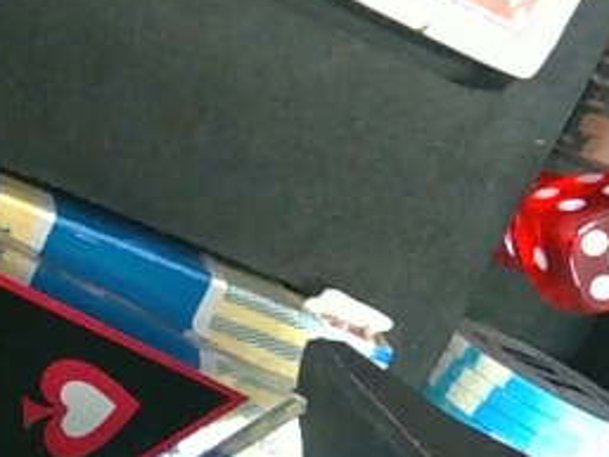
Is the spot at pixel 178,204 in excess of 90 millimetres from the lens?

yes

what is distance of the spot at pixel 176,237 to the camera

160 millimetres

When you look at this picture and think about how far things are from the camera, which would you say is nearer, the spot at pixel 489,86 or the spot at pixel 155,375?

the spot at pixel 155,375

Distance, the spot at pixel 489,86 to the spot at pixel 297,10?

34 millimetres

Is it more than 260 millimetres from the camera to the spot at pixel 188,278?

no

